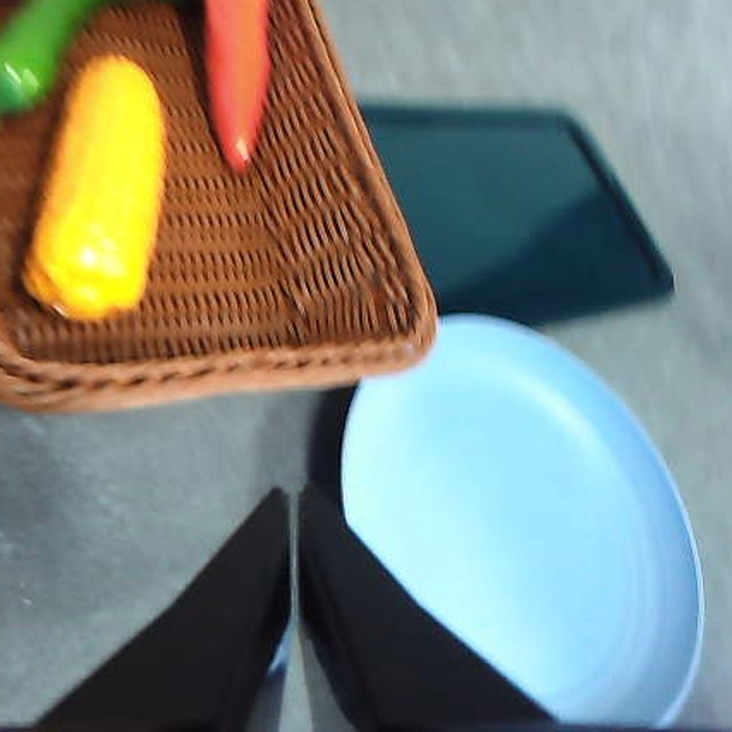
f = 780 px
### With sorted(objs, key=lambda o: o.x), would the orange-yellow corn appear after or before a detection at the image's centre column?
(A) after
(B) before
B

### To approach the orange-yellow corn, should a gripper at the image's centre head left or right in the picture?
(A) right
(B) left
B

